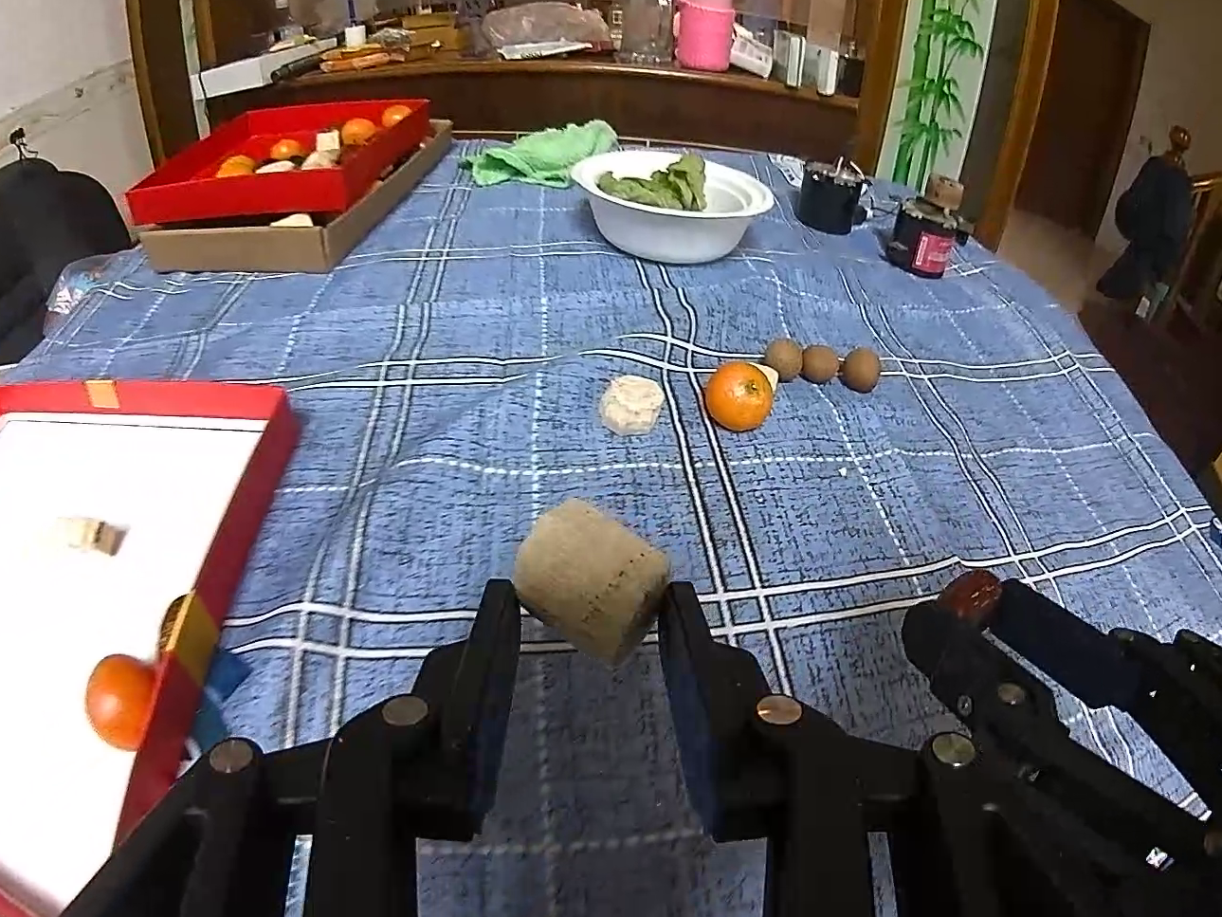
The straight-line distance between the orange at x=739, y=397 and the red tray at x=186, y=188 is 46 centimeters.
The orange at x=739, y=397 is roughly 3 centimeters across.
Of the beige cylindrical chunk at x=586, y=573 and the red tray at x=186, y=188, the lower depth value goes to the beige cylindrical chunk.
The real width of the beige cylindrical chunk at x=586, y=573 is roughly 3 centimeters.
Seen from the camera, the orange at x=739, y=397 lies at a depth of 26 centimeters.
